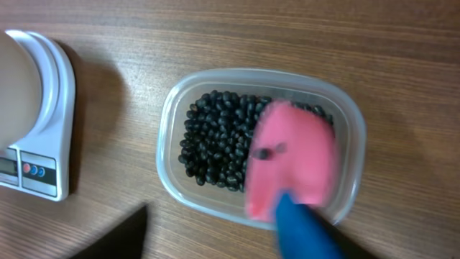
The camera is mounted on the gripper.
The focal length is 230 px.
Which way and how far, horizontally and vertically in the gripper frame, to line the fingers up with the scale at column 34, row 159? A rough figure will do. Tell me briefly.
Go 10in left and 4in down.
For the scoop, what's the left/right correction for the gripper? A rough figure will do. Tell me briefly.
2in right, roughly.
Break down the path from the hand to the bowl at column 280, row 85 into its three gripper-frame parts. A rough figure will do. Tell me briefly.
I'd say 2in right, 1in up and 4in forward.
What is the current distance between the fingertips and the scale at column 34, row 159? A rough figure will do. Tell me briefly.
Looks like 13in.
